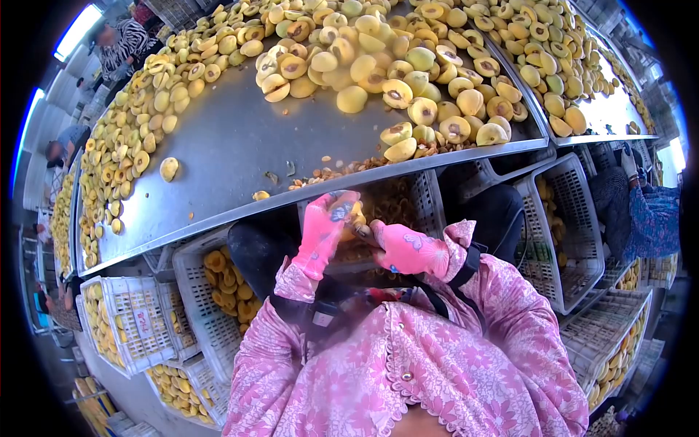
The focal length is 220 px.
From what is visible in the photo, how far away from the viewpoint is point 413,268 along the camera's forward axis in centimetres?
29.5

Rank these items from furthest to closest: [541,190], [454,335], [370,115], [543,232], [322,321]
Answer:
[541,190]
[543,232]
[370,115]
[322,321]
[454,335]

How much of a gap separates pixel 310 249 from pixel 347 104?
1.057ft

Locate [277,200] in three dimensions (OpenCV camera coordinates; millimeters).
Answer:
(-145, -36, 402)

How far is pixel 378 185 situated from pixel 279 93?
1.589 ft

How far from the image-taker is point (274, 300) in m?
0.292

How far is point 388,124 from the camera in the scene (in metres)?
0.449

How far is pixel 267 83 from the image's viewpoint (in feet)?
1.424

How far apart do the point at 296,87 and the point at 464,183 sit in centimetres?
65.8

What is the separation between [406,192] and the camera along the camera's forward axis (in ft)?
2.536

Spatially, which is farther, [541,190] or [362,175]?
[541,190]

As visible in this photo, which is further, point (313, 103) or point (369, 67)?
point (313, 103)

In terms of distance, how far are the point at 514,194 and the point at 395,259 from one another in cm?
28.4

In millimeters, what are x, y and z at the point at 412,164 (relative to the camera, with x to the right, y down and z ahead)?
(102, -98, 378)

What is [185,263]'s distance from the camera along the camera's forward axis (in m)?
0.655

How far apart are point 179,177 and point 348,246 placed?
58.9cm

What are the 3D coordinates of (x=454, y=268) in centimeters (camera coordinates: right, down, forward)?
(13.1, 6.3, 26.8)

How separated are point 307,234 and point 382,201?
19.12 inches

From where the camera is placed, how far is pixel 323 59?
15.85 inches

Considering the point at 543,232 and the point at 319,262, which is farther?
the point at 543,232

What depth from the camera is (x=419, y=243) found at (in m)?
0.293

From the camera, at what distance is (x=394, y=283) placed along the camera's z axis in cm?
72.0

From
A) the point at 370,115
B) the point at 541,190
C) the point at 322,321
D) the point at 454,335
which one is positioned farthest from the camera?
the point at 541,190
